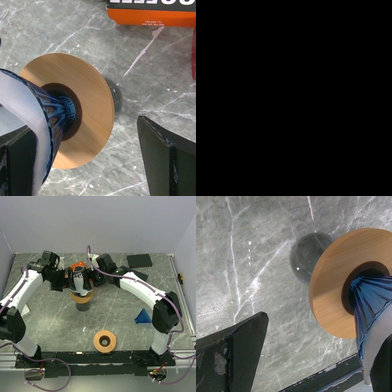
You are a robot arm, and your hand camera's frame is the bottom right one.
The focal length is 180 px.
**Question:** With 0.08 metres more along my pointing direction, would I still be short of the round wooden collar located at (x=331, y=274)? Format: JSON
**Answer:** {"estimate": false}

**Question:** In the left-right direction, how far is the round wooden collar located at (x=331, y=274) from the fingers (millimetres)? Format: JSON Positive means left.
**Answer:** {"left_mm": -16}

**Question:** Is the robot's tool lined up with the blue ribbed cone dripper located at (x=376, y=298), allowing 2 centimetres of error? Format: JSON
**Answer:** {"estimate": false}

